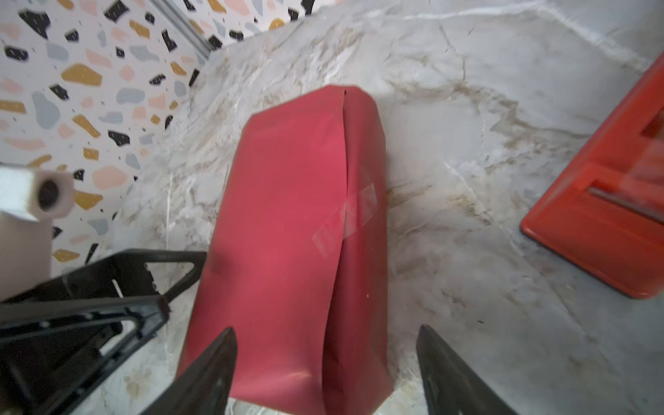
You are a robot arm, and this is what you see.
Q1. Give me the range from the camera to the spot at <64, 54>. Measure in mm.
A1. 479

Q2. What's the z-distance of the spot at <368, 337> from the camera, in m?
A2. 0.130

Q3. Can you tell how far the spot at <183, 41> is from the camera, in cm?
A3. 63.8

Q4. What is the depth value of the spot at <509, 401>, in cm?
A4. 13.2

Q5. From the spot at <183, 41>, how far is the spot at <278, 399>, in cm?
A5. 81.8

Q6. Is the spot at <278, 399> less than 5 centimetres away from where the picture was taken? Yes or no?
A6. No

